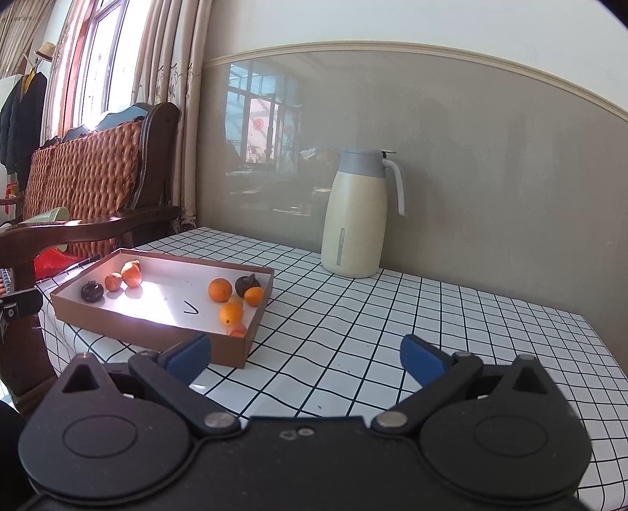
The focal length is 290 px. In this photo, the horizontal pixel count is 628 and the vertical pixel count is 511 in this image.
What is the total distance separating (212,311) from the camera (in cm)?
42.8

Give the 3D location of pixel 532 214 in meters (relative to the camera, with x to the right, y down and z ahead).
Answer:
(0.519, -0.122, 0.521)

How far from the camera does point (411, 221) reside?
2.144 feet

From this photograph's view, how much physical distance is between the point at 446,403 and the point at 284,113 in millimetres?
785

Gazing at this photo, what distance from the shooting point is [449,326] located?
1.493 feet

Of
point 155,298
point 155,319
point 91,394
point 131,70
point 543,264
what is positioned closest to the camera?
point 91,394

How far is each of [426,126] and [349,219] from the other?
29.5cm

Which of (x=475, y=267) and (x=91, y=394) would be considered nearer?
(x=91, y=394)

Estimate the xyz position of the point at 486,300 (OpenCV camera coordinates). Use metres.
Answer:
(0.395, 0.072, 0.557)

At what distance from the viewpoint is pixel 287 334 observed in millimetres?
405

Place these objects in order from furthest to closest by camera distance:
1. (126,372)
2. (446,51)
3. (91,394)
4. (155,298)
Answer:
(446,51)
(155,298)
(126,372)
(91,394)

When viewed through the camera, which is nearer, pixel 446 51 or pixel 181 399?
pixel 181 399

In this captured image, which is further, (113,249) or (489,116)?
(113,249)

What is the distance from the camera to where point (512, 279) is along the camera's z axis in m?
0.58

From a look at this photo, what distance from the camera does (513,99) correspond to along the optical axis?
461 mm

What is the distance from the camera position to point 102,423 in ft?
0.15

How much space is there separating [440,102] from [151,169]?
0.80 metres

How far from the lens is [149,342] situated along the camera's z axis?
0.32 meters

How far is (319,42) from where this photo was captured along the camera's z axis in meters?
0.60

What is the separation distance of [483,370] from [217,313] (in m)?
0.40

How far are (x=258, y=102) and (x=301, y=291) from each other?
1.815 feet

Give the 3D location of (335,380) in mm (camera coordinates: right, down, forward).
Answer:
(34, 131, 323)

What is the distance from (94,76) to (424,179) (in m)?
2.14
